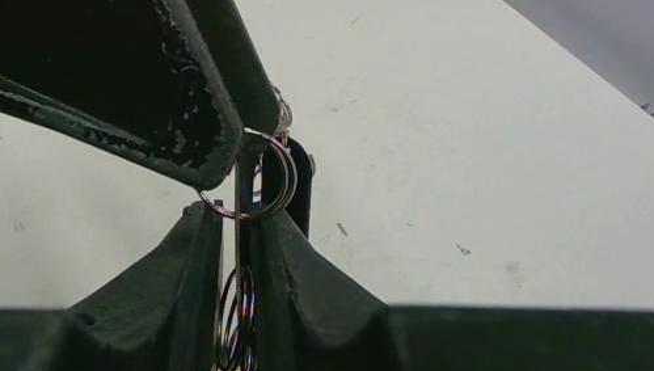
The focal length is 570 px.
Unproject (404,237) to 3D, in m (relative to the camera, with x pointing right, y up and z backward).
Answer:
(0.056, -0.038, -0.441)

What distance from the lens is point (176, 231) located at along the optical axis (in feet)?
0.382

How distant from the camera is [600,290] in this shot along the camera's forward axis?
0.454 meters

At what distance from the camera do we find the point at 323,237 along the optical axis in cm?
42.5

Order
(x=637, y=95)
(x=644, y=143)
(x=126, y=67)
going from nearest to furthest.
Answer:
(x=126, y=67)
(x=644, y=143)
(x=637, y=95)

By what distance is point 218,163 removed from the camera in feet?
0.301

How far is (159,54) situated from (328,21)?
0.520m

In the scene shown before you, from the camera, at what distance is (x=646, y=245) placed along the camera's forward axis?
1.609ft

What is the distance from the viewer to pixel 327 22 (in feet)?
1.913

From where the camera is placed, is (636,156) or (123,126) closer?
(123,126)

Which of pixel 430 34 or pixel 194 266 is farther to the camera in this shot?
pixel 430 34

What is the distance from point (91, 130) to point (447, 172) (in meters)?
0.427

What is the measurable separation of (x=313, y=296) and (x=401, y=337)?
52 mm

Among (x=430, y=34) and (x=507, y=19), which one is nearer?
(x=430, y=34)

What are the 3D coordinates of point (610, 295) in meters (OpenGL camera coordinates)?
(0.204, -0.079, -0.452)

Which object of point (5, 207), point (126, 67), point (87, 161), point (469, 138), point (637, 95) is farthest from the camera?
point (637, 95)

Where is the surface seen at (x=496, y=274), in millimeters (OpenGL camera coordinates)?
(121, -64, -441)

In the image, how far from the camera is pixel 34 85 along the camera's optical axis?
0.084 metres

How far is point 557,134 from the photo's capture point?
552mm

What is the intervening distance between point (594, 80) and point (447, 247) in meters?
0.290

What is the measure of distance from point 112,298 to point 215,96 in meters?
0.035

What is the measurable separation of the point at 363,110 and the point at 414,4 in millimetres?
190

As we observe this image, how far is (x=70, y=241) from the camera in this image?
14.77 inches
